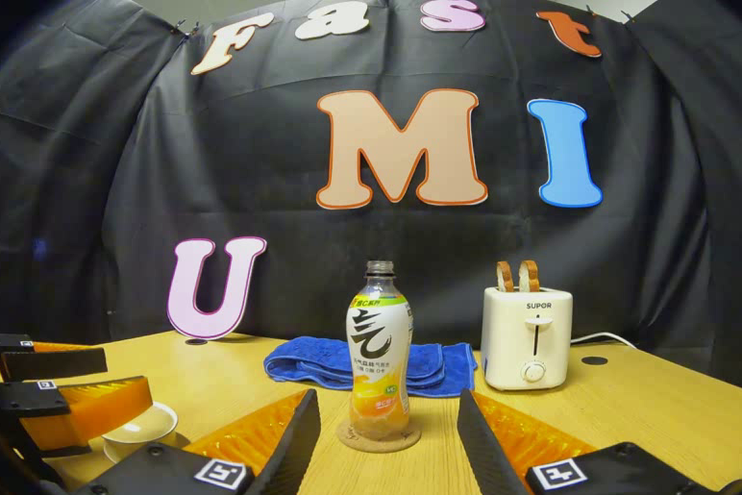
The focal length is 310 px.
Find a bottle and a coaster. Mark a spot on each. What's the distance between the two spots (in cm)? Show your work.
Bottle: at (379, 355), depth ≈ 27.0 cm
Coaster: at (379, 439), depth ≈ 28.2 cm
Offset in the image plane ≈ 12.2 cm
Depth offset = 28.2 - 27.0 = 1.2 cm
Distance = √(offset in the image plane² + depth offset²) = √(12.2² + 1.2²) = 12.3 cm
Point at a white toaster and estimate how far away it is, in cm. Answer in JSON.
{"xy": [528, 335], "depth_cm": 39.2}
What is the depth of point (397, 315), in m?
0.276
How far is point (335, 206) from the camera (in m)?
0.679
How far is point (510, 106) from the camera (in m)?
0.613
